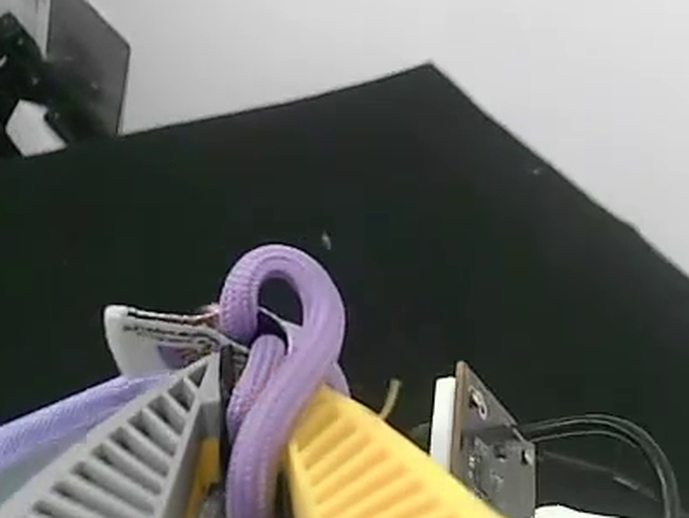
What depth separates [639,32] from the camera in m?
0.682

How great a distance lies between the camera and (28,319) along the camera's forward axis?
55.1cm

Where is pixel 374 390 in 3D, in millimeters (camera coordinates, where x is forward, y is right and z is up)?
(571, 22, -95)

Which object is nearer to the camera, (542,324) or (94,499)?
(94,499)

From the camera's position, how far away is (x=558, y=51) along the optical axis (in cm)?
74.3

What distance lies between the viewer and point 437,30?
0.831 meters

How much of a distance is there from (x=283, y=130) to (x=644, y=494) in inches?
18.36

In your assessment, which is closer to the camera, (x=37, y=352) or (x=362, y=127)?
(x=37, y=352)

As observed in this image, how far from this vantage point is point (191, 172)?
711 millimetres

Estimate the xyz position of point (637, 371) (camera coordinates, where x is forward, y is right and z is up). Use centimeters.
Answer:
(65.3, 23.9, -9.2)

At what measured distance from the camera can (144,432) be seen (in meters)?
0.113

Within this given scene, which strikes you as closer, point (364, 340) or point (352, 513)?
point (352, 513)

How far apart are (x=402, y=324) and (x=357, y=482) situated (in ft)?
1.742

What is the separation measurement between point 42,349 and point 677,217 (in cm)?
54.4

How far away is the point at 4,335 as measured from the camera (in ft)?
1.759

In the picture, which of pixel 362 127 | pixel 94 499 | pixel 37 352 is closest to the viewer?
pixel 94 499

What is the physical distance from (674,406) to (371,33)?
511 millimetres

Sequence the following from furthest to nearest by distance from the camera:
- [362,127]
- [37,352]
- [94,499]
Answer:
1. [362,127]
2. [37,352]
3. [94,499]

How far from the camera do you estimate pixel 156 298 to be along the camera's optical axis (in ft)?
1.937

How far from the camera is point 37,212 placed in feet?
2.040

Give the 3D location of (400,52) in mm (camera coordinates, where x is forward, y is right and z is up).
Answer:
(877, 63, 231)

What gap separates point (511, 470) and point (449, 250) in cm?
52.6

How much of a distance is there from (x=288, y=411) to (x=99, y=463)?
2.8 cm
